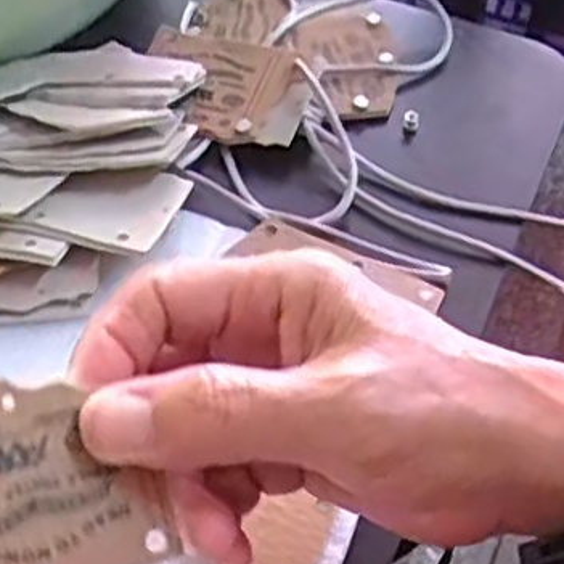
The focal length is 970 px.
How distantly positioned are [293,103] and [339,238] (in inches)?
2.98

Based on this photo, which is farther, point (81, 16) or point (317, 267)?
point (81, 16)

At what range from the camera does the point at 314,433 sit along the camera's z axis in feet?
0.739

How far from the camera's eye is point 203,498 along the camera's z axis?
9.74 inches

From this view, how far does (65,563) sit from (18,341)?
0.166 m

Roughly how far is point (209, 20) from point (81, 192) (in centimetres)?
15.0

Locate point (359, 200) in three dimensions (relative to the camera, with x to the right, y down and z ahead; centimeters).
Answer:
(3.4, -3.6, 43.4)

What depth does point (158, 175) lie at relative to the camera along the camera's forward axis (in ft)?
1.360

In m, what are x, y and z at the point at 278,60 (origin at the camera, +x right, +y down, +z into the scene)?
(-0.002, -0.101, 0.451)

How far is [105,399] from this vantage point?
0.757 feet

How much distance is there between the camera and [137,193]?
16.01 inches

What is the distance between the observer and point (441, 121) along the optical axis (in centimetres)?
46.6

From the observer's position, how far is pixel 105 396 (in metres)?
0.231

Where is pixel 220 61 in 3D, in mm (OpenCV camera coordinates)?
(-29, -104, 468)

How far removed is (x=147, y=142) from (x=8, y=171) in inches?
2.25

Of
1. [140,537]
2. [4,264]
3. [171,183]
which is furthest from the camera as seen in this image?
[171,183]

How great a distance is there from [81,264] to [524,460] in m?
0.210

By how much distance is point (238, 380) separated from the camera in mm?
229

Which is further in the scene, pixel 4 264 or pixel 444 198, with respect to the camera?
pixel 444 198

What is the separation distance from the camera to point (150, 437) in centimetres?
22.9

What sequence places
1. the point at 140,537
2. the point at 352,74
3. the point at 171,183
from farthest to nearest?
1. the point at 352,74
2. the point at 171,183
3. the point at 140,537

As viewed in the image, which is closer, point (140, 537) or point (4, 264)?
point (140, 537)

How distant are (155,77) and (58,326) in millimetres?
122
